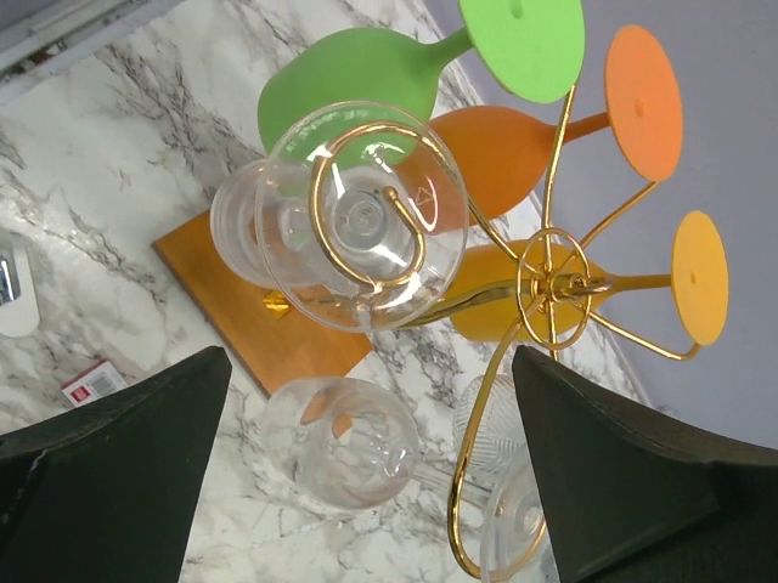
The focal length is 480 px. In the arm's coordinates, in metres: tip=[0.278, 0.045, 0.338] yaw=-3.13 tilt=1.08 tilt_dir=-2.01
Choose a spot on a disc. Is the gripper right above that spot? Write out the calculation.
Disc: at (700, 276)
Going straight down, the gripper lands at: (146, 333)
Error right in the image ≈ 0.214 m
Error up in the image ≈ 0.036 m
Image right, in the arm's axes = (cos(yaw), sin(yaw)) = (cos(-3.13), sin(-3.13)) = (-1.000, -0.012)
Image up, in the arm's axes = (-sin(yaw), cos(yaw)) = (0.012, -1.000)
Move = error right × image right + error up × image up = 0.214 × (-1.000, -0.012) + 0.036 × (0.012, -1.000) = (-0.214, -0.039) m
Target = tip + move = (0.278, 0.045) + (-0.214, -0.039) = (0.064, 0.006) m
Distance to move = √((-0.214)² + (-0.039)²) = 0.218 m
Lined up (within 0.02 m)? 0.218 ≥ 0.02, so no
